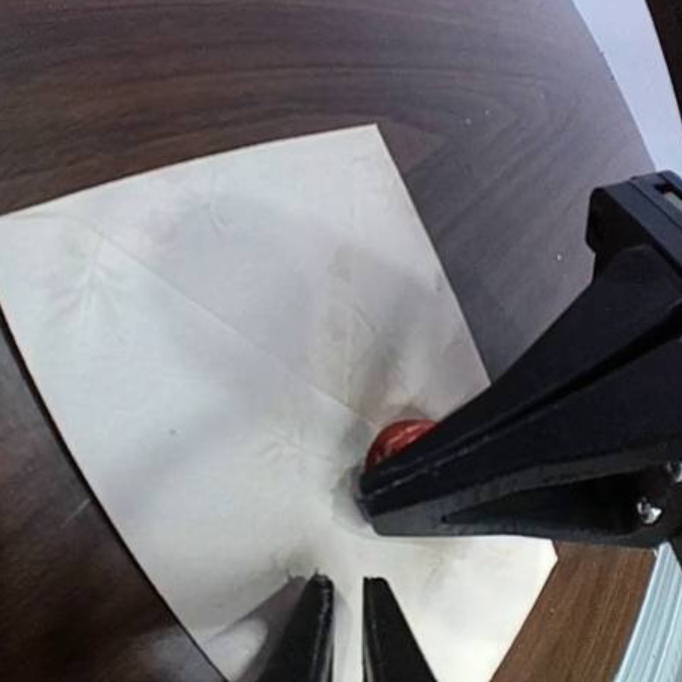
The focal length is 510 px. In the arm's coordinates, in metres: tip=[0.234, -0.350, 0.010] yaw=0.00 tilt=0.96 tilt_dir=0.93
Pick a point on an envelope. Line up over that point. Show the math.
Envelope: pixel (225, 318)
Where the gripper would land: (329, 594)
Error right in the image: about -0.027 m
Error up in the image: about 0.055 m
Image right, in the arm's axes = (cos(yaw), sin(yaw)) = (cos(0.00), sin(0.00)) = (1.000, 0.000)
Image up, in the arm's axes = (-sin(yaw), cos(yaw)) = (0.000, 1.000)
Move = error right * image right + error up * image up = -0.027 * (1.000, 0.000) + 0.055 * (0.000, 1.000) = (-0.027, 0.055) m
New position = tip + move = (0.234, -0.350) + (-0.027, 0.055) = (0.207, -0.295) m
Length of the move = sqrt((-0.027)^2 + 0.055^2) = 0.061 m
Lined up to begin with (within 0.02 m)? 0.061 >= 0.02, so no
